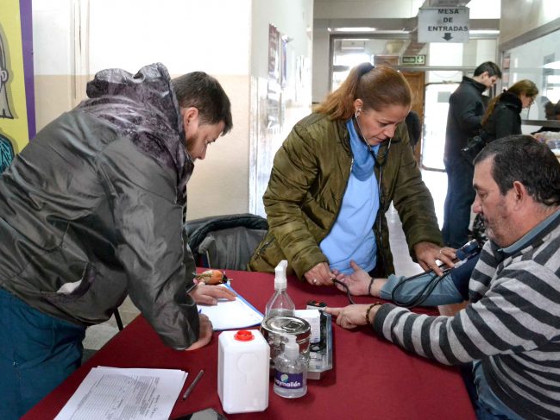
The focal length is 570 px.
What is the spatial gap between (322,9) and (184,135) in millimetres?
8704

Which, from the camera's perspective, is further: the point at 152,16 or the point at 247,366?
the point at 152,16

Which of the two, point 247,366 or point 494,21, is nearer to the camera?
point 247,366

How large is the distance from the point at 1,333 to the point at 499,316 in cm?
109

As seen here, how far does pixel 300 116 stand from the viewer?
21.1 feet

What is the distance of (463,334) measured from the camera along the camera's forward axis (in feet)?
4.10

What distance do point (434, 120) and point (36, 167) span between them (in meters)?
11.6

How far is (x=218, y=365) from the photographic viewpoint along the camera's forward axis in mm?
1125

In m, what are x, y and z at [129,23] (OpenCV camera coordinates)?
(-0.76, -0.95, 2.92)

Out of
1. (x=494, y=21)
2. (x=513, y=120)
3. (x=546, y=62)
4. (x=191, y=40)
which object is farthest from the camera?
(x=494, y=21)

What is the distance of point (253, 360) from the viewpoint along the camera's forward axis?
106 centimetres

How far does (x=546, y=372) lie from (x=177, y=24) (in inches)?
92.4

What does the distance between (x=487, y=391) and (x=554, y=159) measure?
1.97 feet

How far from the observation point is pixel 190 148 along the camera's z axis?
136cm

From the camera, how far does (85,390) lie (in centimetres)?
114

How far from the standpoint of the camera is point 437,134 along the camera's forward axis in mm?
12143

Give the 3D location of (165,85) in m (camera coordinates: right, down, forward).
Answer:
(-0.25, -0.27, 1.24)

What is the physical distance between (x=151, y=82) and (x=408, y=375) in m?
0.85

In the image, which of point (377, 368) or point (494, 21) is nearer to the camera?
point (377, 368)

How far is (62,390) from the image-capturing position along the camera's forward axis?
1.15m

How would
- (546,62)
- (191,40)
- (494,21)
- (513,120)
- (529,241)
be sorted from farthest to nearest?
(494,21) → (546,62) → (513,120) → (191,40) → (529,241)

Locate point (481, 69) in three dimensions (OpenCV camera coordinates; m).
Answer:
(1.77, -1.24, 5.03)

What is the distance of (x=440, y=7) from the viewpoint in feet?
23.6
